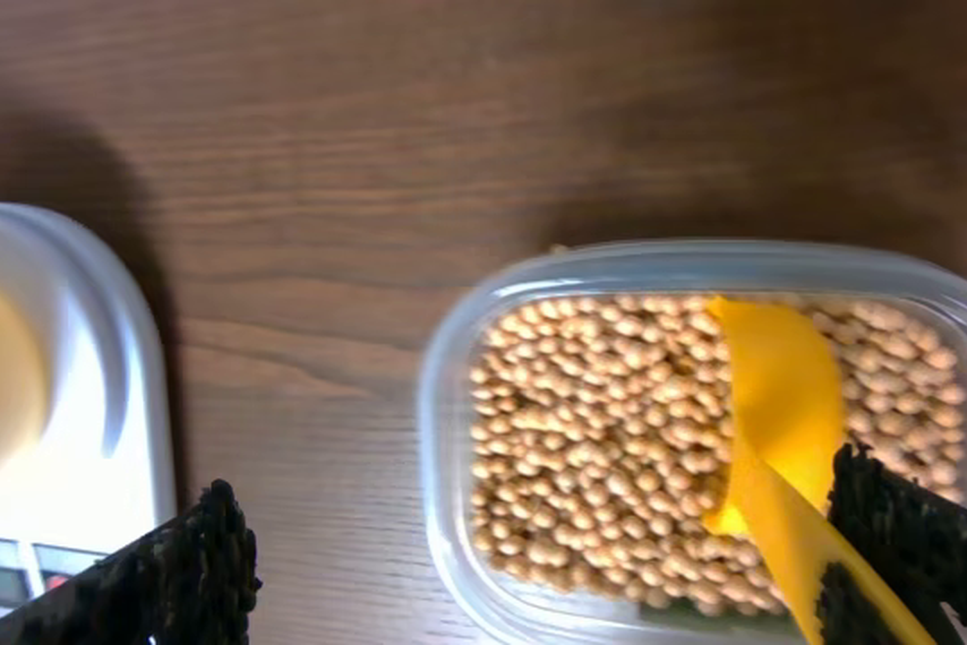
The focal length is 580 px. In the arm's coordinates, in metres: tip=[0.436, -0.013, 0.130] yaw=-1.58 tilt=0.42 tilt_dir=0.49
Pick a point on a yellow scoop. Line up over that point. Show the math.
Yellow scoop: pixel (787, 378)
Spot straight below the gripper: (577, 422)
Error right in the image ~ 0.053 m
Error up in the image ~ 0.017 m
Image right, in the arm's axes = (cos(yaw), sin(yaw)) = (cos(-1.58), sin(-1.58)) = (-0.009, -1.000)
Image up, in the arm's axes = (-sin(yaw), cos(yaw)) = (1.000, -0.009)
Move = error right * image right + error up * image up = 0.053 * (-0.009, -1.000) + 0.017 * (1.000, -0.009) = (0.017, -0.053) m
Goal = tip + move = (0.436, -0.013) + (0.017, -0.053) = (0.453, -0.066) m
Distance to move = sqrt(0.017**2 + (-0.053)**2) = 0.056 m
Lined up before the move (within 0.02 m)? 0.056 >= 0.02, so no
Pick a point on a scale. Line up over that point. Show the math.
Scale: pixel (83, 493)
Spot straight below the gripper: (577, 422)
Error right in the image ~ -0.235 m
Error up in the image ~ -0.057 m
Image right, in the arm's axes = (cos(yaw), sin(yaw)) = (cos(-1.58), sin(-1.58)) = (-0.009, -1.000)
Image up, in the arm's axes = (-sin(yaw), cos(yaw)) = (1.000, -0.009)
Move = error right * image right + error up * image up = -0.235 * (-0.009, -1.000) + (-0.057) * (1.000, -0.009) = (-0.055, 0.236) m
Goal = tip + move = (0.436, -0.013) + (-0.055, 0.236) = (0.381, 0.223) m
Distance to move = sqrt((-0.055)**2 + 0.236**2) = 0.242 m
Lined up before the move (within 0.02 m)? 0.242 >= 0.02, so no
